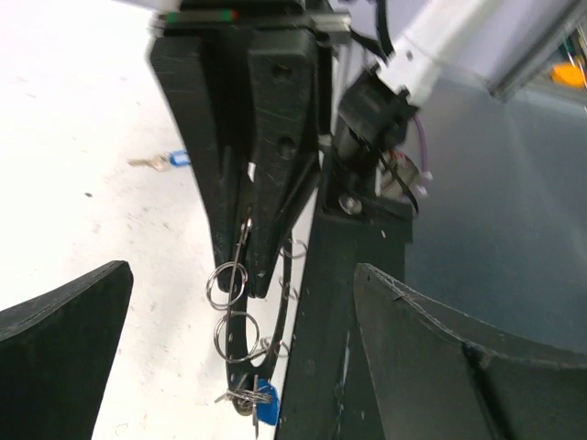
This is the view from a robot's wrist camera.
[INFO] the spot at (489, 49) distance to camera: 0.74 meters
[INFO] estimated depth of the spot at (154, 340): 0.41 meters
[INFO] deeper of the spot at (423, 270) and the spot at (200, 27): the spot at (423, 270)
